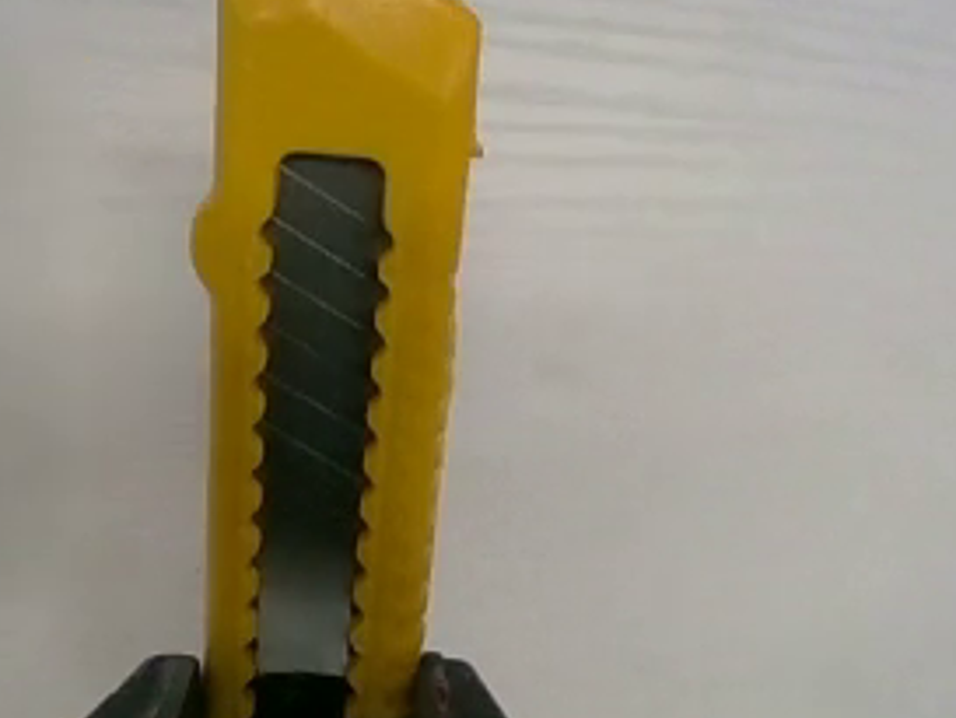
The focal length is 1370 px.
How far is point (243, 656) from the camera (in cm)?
13.6
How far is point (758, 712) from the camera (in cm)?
25.3
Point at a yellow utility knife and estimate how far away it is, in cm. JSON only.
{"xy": [330, 229], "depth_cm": 11.8}
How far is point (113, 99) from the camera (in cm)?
18.1
